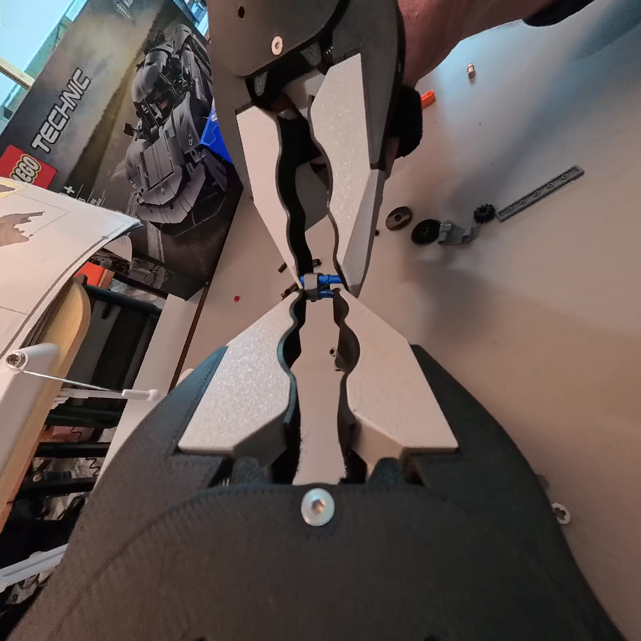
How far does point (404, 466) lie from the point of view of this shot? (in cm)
6.2 centimeters.

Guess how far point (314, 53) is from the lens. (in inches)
4.4 inches.

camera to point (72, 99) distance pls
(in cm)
32.7 centimeters.

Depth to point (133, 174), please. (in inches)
14.8 inches.

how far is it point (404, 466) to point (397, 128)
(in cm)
14.1 centimeters.

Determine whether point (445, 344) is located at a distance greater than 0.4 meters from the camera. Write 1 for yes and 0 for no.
0

